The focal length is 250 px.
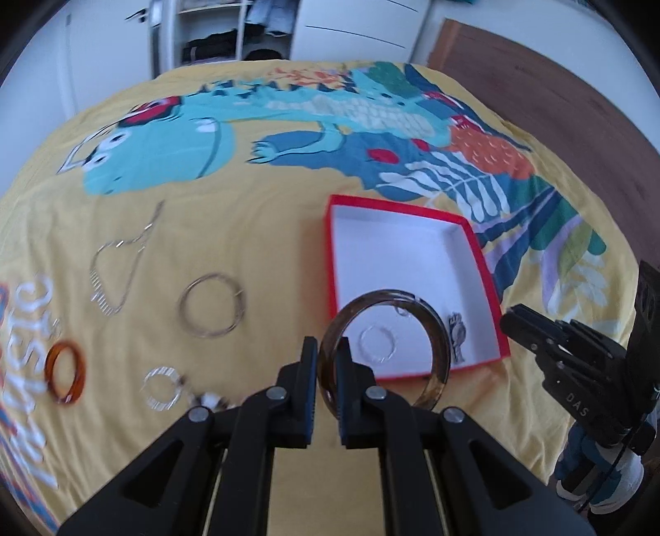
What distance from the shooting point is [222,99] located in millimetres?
475

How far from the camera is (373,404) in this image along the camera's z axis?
7.4 centimetres

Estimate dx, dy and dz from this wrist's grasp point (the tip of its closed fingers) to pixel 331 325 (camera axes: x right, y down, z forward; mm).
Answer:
(3, -11, -7)

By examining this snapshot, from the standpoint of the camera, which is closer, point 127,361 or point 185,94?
point 127,361

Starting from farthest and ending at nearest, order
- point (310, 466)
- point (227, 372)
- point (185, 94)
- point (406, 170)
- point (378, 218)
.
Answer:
point (185, 94), point (406, 170), point (378, 218), point (227, 372), point (310, 466)

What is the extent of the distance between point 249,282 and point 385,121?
1.699ft

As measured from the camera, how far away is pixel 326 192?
33.5 centimetres

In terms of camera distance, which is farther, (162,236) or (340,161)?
(340,161)

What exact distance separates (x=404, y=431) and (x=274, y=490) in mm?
175

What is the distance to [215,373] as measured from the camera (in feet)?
0.661

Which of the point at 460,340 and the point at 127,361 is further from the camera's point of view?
the point at 460,340

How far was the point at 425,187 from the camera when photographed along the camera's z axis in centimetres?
37.7

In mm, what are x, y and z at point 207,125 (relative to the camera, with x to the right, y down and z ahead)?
(-241, -307, 402)

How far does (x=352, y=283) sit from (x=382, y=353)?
0.080 meters

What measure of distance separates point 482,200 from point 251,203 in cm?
42.3

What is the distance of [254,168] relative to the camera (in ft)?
1.128

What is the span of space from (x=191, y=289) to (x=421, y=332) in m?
0.251

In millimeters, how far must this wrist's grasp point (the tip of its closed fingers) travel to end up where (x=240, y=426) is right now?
73

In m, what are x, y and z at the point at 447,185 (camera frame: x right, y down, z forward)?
(0.229, -0.175, 0.418)

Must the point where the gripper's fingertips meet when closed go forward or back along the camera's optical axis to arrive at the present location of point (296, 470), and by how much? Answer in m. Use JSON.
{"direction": "forward", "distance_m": 0.036}

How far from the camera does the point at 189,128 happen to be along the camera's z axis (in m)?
0.392

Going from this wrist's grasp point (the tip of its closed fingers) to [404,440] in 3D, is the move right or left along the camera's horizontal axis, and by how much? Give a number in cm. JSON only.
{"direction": "right", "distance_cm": 2.2}

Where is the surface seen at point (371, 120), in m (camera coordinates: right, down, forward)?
(0.105, -0.373, 0.509)

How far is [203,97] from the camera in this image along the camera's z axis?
18.50 inches

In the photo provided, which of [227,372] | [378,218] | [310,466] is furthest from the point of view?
[378,218]

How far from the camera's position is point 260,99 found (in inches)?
19.56

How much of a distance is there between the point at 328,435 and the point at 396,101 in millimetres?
884
